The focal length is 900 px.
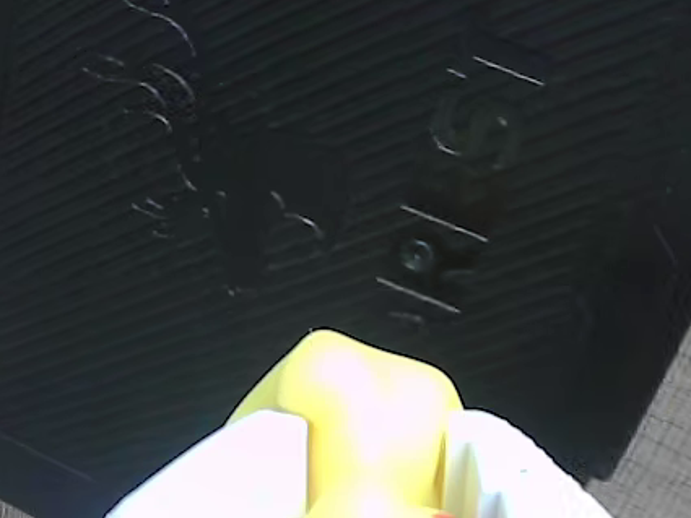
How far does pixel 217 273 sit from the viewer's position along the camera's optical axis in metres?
0.131

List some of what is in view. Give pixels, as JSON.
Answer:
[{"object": "tiny yellow duck", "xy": [363, 483]}]

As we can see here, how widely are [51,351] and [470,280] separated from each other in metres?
0.072

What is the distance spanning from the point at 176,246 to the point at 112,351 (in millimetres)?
24

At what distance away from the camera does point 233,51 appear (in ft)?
0.382

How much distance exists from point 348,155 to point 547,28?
0.104ft

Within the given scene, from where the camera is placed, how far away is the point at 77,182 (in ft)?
0.424

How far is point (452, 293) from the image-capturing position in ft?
0.407

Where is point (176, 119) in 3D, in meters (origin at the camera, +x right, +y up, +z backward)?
(-0.024, 0.019, -0.122)

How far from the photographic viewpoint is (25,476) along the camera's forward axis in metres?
0.161

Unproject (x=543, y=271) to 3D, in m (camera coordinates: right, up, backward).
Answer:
(0.027, -0.002, -0.120)

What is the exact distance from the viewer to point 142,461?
151 mm

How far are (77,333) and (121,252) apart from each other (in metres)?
0.019

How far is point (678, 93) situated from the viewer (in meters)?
0.105

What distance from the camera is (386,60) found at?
113 millimetres
